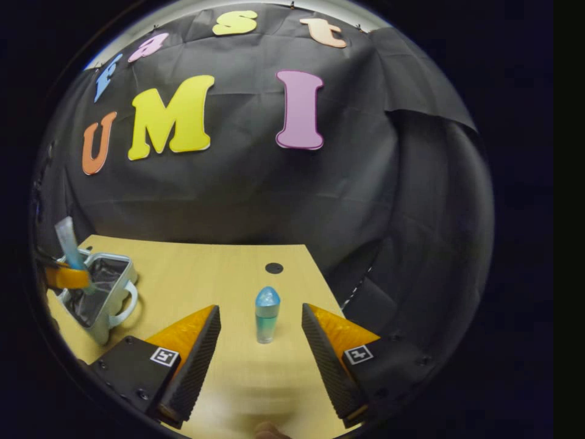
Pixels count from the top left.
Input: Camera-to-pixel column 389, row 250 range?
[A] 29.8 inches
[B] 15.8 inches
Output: A
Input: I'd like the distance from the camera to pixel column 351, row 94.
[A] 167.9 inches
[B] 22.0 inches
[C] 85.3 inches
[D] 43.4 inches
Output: B
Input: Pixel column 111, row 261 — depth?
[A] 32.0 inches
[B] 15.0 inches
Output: B
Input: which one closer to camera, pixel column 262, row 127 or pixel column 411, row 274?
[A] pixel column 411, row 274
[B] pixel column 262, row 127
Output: B
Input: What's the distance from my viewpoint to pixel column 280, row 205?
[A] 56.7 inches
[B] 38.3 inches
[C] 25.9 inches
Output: C
